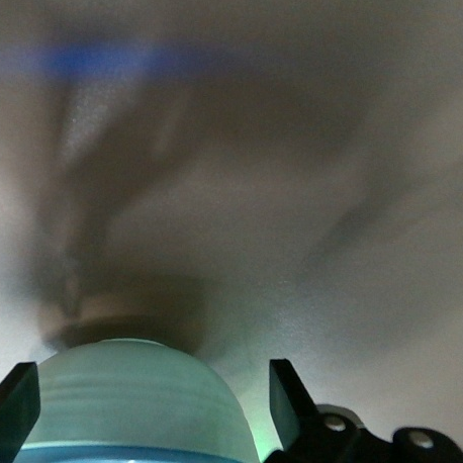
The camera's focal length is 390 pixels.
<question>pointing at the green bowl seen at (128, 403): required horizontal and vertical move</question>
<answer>0.010m left and 0.009m down to line up with the green bowl seen at (128, 403).</answer>
